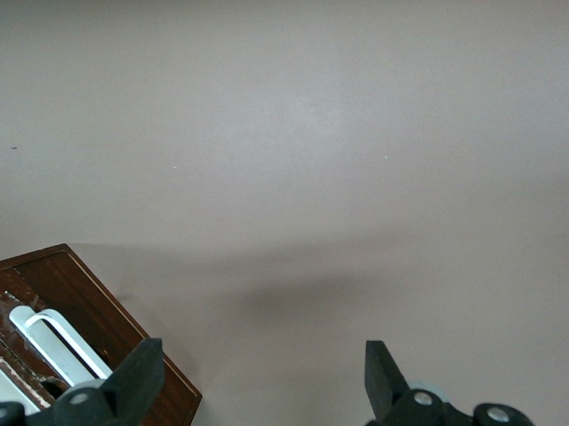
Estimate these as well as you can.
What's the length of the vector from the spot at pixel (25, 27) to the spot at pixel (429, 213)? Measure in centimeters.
74.5cm
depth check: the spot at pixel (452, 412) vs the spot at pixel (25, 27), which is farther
The spot at pixel (25, 27)
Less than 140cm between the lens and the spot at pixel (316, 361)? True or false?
True
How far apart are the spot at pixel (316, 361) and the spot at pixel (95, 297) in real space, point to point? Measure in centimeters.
40.6cm
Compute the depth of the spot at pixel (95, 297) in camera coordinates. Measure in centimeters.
58.7cm
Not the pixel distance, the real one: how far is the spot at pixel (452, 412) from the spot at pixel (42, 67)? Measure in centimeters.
72.7cm
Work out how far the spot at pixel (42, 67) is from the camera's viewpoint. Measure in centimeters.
57.3cm
